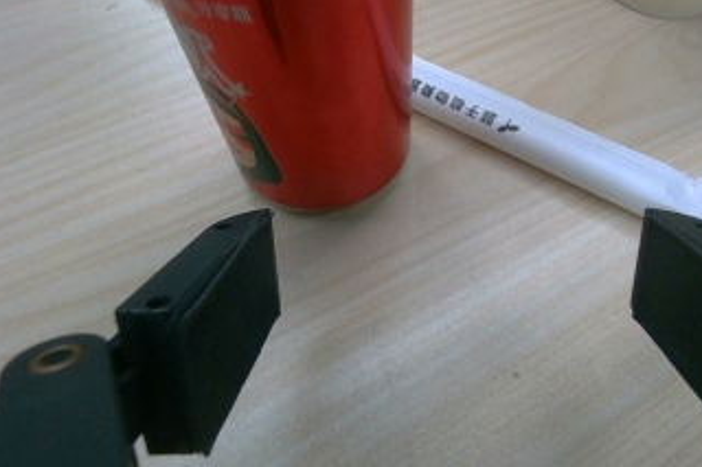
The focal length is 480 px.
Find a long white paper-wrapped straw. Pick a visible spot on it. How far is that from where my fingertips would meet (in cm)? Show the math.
Where the fingertips would meet: at (461, 235), depth ~ 11.4 cm
Long white paper-wrapped straw: at (597, 165), depth ~ 15.0 cm
Ahead = object depth - fingertip depth = 15.0 - 11.4 = 3.6 cm
Right of the fingertips ~ 4.6 cm
Down from the fingertips ~ -2.0 cm
Straight-line distance = sqrt(ahead**2 + right**2 + down**2) = sqrt(3.6**2 + 4.6**2 + (-2.0)**2) = 6.2 cm
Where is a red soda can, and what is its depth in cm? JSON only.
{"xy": [290, 9], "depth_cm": 8.9}
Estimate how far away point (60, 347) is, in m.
0.06
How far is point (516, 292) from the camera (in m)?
0.14
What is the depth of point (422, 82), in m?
0.16
